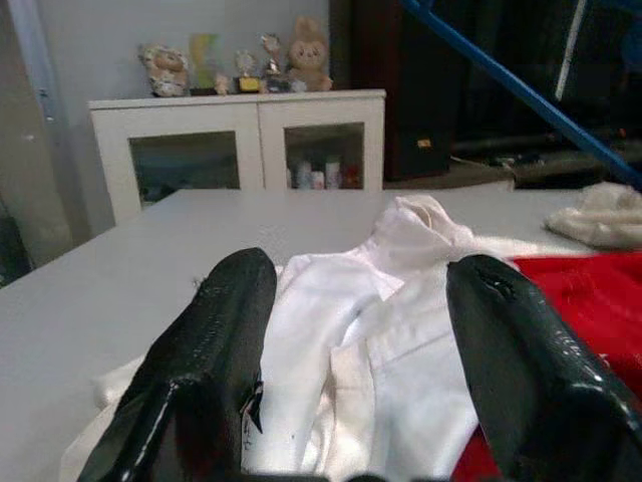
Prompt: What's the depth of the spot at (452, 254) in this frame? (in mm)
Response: 303 millimetres

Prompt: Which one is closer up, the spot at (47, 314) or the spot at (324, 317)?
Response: the spot at (324, 317)

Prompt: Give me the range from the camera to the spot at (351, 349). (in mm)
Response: 198 millimetres

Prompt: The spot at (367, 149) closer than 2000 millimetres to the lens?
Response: yes

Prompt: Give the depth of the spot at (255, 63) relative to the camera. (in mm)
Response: 1323 millimetres

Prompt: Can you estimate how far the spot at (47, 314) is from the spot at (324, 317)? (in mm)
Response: 305 millimetres

